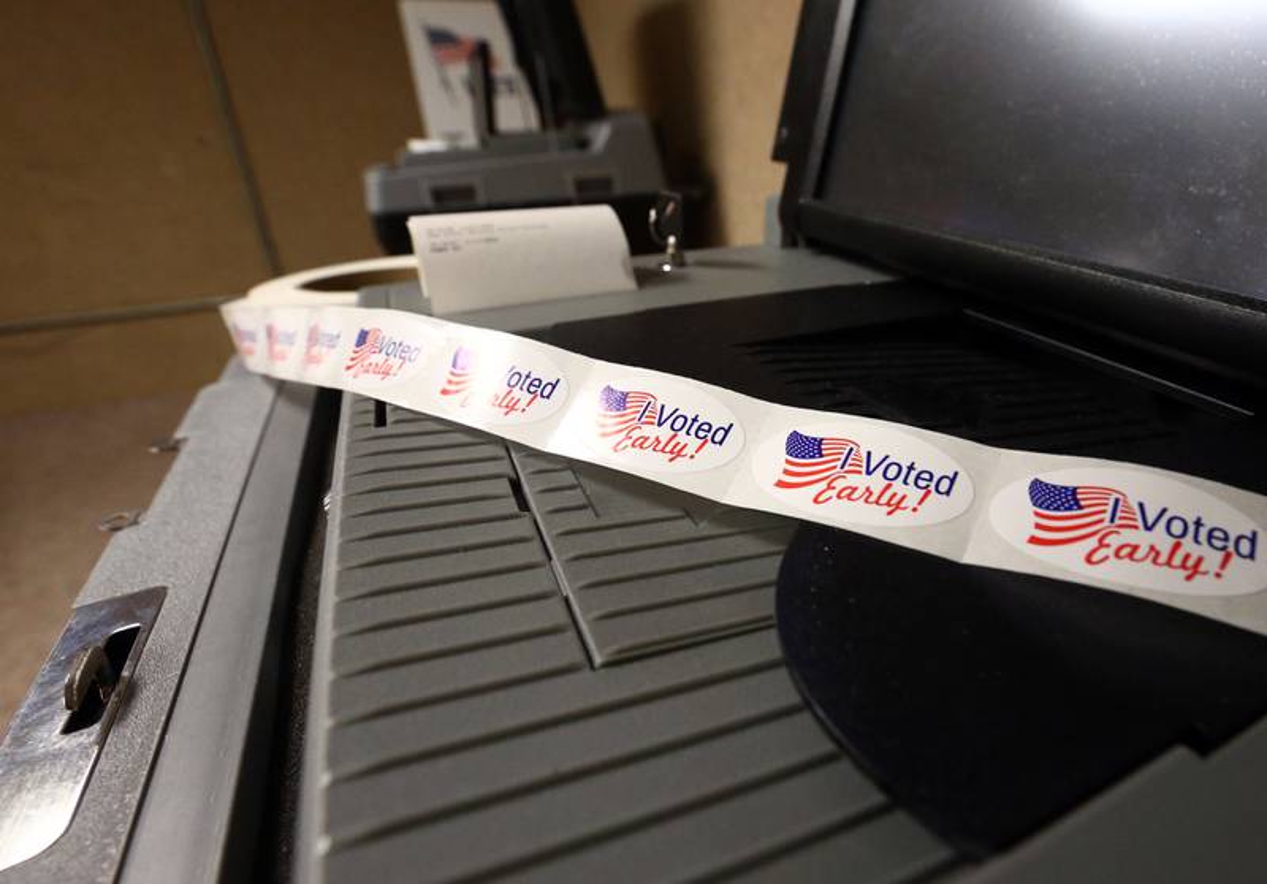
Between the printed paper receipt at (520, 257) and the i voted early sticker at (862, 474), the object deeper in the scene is the printed paper receipt.
